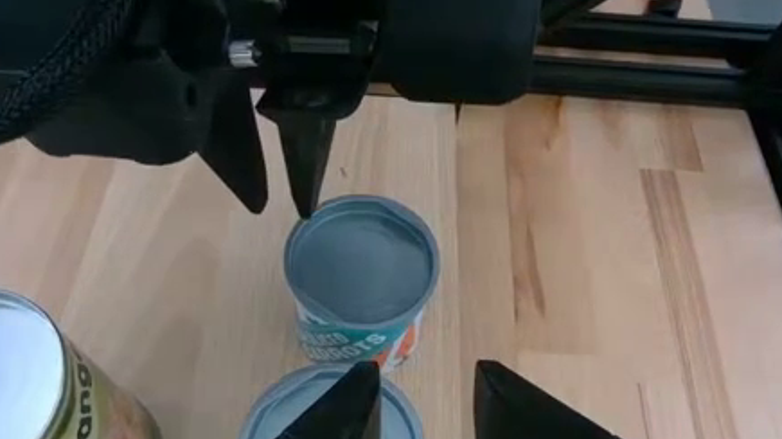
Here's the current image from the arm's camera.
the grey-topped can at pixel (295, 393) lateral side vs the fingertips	left
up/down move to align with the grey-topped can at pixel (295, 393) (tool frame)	5.8 centimetres down
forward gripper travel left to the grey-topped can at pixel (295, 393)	9.3 centimetres
